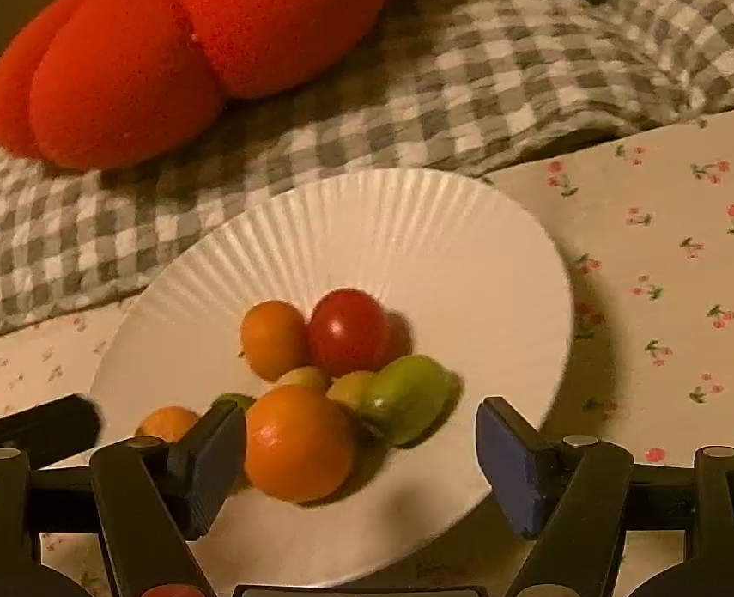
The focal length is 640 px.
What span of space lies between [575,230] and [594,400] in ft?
0.301

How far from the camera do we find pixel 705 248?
0.253 metres

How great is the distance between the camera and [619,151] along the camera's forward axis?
0.952ft

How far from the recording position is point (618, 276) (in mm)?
265

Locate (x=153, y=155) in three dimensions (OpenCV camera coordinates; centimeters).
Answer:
(-12.9, -8.5, 36.4)

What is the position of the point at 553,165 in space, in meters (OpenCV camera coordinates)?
(0.091, -0.064, 0.299)

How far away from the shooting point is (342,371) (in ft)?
0.844

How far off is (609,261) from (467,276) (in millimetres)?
67

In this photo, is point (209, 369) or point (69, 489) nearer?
point (69, 489)

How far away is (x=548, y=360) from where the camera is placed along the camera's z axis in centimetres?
20.5

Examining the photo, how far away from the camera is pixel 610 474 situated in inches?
3.36

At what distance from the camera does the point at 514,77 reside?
0.335 meters

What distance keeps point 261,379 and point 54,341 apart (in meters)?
0.182

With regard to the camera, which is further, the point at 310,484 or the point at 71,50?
the point at 71,50

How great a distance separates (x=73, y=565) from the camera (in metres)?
0.234

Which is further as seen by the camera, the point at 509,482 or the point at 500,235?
the point at 500,235
